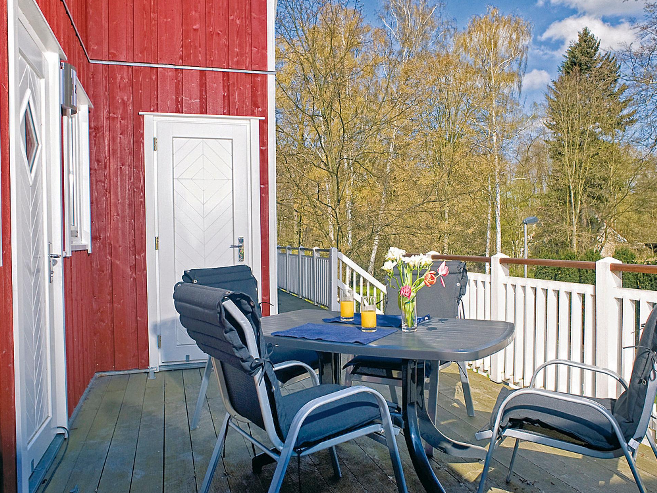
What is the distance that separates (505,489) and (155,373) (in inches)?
126

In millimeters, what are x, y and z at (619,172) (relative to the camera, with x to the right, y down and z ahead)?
(7928, -2023, 14549)

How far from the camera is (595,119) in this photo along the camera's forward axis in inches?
603

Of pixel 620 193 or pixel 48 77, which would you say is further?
pixel 620 193

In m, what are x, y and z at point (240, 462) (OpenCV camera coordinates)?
(-0.44, 1.08, 2.68)

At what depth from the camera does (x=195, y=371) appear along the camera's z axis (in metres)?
4.70

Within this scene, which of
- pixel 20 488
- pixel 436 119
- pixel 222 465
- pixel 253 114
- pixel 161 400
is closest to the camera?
pixel 20 488

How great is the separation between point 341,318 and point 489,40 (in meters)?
14.9

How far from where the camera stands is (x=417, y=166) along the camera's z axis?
12.5 meters

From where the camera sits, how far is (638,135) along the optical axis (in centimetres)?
1210

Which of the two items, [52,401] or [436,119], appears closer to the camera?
[52,401]

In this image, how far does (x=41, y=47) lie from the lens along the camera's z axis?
9.77 ft

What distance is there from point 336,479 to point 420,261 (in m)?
1.08

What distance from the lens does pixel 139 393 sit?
398cm

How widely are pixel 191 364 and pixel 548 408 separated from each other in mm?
3471

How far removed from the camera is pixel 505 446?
285cm

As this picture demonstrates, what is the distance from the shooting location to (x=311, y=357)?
9.98 ft

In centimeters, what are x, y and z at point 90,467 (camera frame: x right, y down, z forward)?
(-117, 109, 265)

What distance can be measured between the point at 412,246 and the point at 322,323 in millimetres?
8967

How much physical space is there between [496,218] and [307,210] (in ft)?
22.9

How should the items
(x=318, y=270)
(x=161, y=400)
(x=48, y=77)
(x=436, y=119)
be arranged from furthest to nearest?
(x=436, y=119)
(x=318, y=270)
(x=161, y=400)
(x=48, y=77)

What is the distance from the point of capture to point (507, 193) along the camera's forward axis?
1605cm

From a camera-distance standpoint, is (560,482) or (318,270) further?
(318,270)
